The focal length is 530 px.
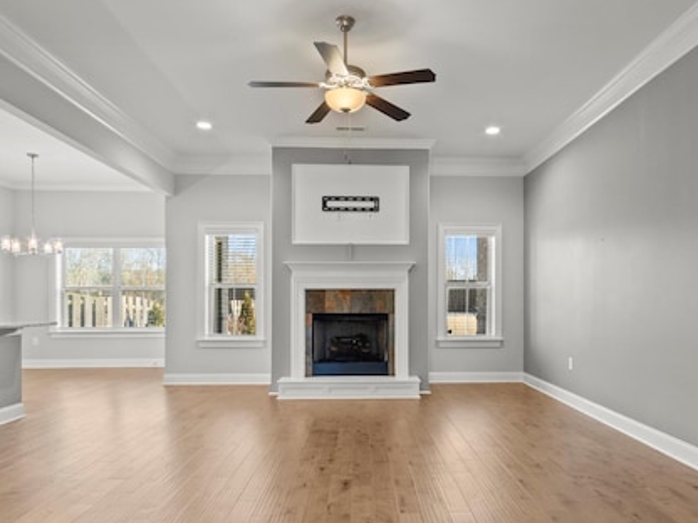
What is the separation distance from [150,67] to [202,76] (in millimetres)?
410

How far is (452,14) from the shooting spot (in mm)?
3623

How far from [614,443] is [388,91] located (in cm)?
357

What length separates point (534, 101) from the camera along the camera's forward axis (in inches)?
201

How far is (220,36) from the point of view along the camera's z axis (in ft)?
13.1

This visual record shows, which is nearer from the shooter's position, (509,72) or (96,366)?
(509,72)

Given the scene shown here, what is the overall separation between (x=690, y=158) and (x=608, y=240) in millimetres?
1292

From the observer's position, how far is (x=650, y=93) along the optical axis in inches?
161

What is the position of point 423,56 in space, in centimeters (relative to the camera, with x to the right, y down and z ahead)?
(59, -160, 423)

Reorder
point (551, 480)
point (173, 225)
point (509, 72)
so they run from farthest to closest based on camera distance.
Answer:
point (173, 225)
point (509, 72)
point (551, 480)

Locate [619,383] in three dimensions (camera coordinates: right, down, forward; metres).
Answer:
(2.35, 1.06, 4.41)

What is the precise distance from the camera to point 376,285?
628cm

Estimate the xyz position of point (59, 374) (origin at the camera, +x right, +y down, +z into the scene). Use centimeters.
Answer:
(-432, 172, 808)

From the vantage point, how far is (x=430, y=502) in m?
2.80

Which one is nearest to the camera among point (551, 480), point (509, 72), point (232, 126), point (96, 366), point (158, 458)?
point (551, 480)

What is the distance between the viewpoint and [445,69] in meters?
4.46

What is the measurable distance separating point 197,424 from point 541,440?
297 cm

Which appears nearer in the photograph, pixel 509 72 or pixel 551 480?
pixel 551 480

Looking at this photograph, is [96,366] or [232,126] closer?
[232,126]

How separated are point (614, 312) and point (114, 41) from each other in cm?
458

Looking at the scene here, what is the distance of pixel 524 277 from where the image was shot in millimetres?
7065

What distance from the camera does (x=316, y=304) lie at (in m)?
6.36

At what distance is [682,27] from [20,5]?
4314 mm
